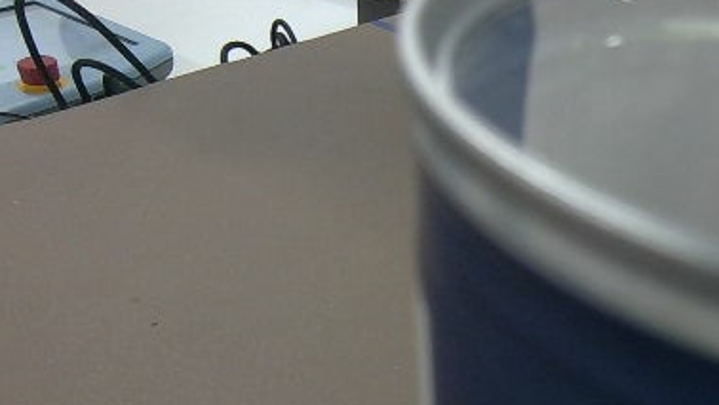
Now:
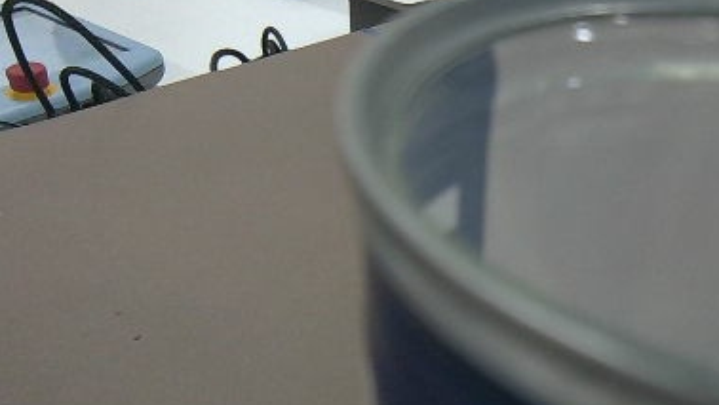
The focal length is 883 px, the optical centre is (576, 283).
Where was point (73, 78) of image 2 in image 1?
[85, 71]
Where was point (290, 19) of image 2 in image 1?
[298, 13]
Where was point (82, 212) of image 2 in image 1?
[97, 200]
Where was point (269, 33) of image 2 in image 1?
[278, 25]
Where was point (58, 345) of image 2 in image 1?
[76, 330]
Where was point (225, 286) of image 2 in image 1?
[240, 273]
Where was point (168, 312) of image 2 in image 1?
[184, 299]
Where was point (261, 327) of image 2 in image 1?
[277, 314]
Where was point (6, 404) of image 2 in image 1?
[26, 388]
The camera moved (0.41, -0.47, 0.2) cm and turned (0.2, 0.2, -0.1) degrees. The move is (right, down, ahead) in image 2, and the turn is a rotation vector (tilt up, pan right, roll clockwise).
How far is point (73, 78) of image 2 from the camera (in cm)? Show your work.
In image 1: (85, 71)
Lens distortion: small
Without the rotation = (85, 71) rotated by (-0.2, -0.2, 0.1) degrees = (82, 73)
Parallax in x = 82 − 73 = 9 px, too small to triangulate
Depth ≈ 62.0 cm
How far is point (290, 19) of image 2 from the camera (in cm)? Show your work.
In image 1: (298, 13)
Lens distortion: small
Without the rotation = (298, 13) rotated by (-0.2, -0.2, 0.1) degrees = (295, 16)
Parallax in x = 295 − 290 = 5 px, too small to triangulate
Depth ≈ 96.9 cm
